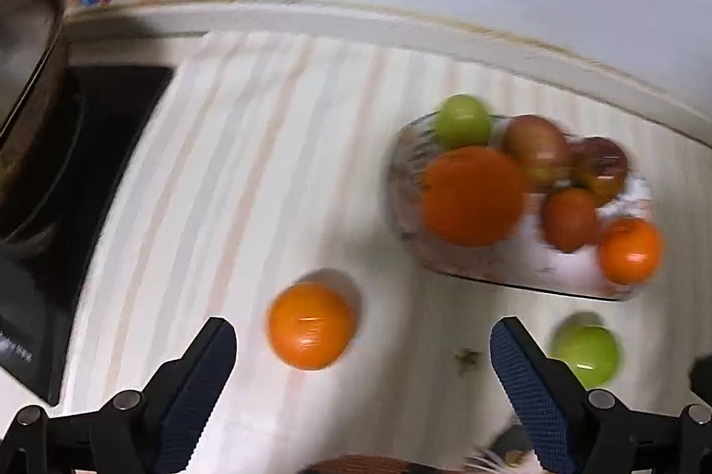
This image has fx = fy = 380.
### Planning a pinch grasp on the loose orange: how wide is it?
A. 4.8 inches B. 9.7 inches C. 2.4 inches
C

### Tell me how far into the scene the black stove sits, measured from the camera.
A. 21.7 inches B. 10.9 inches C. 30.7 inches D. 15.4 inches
B

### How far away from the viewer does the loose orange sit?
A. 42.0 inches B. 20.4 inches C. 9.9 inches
C

